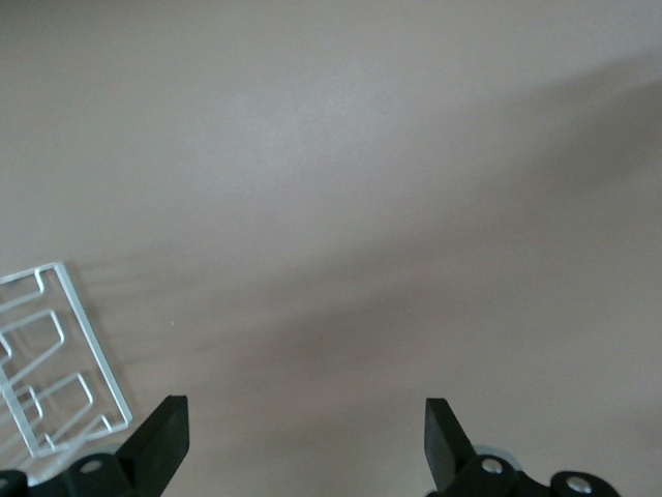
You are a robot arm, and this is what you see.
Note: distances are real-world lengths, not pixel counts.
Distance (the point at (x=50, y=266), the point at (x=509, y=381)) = 60.4 centimetres
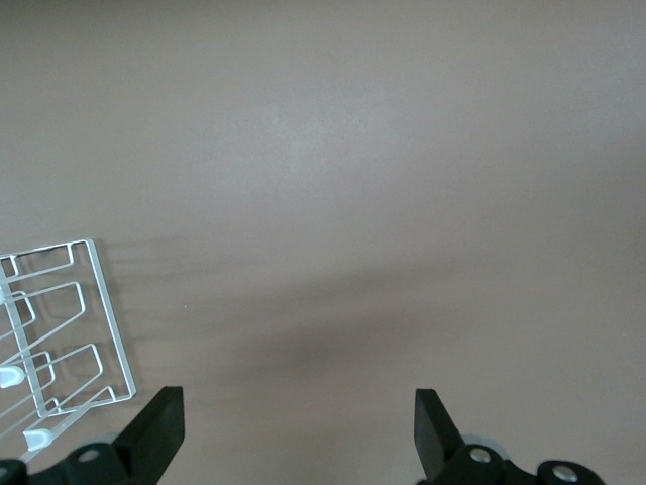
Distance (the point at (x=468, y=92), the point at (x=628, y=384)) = 46.4 centimetres
